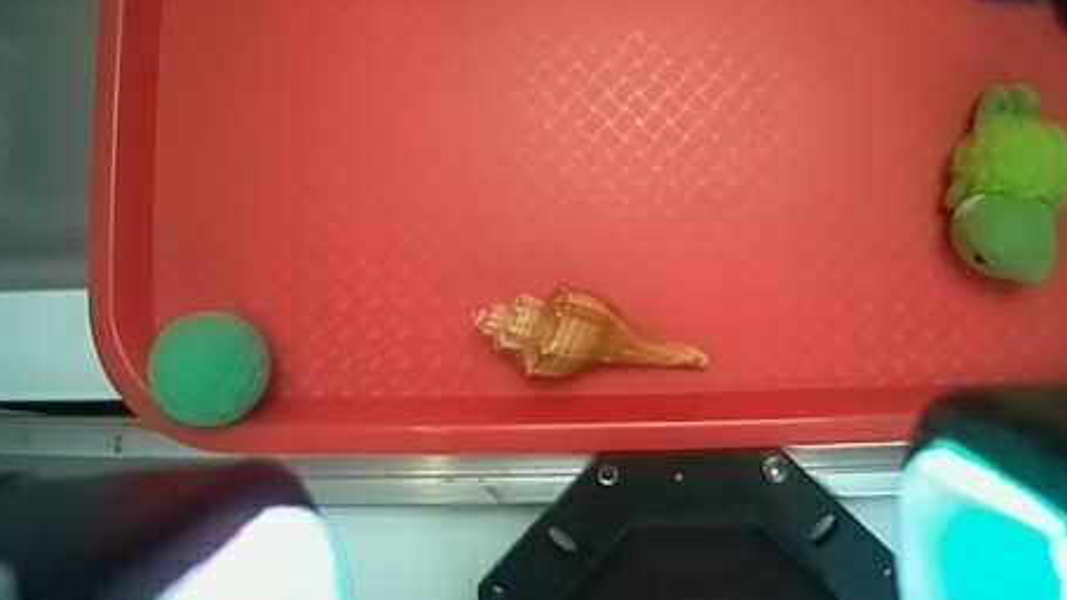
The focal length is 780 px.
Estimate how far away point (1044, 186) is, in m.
0.276
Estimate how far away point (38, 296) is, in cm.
29.0
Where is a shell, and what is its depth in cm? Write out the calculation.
Location: (563, 333)
Edge pixels: (587, 295), (591, 367)
Size in the image = sqrt((591 - 587)^2 + (367 - 295)^2) = 72 px
True size: about 2.5 cm
Distance from the camera = focal length * true size / size in the image = 780 * 2.5 / 72 = 27.1 cm
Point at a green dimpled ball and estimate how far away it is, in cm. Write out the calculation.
Location: (209, 357)
Edge pixels: (148, 369), (268, 369)
Size in the image = 268 - 148 = 120 px
True size: about 3.8 cm
Distance from the camera = focal length * true size / size in the image = 780 * 3.8 / 120 = 24.7 cm
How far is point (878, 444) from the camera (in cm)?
28.7
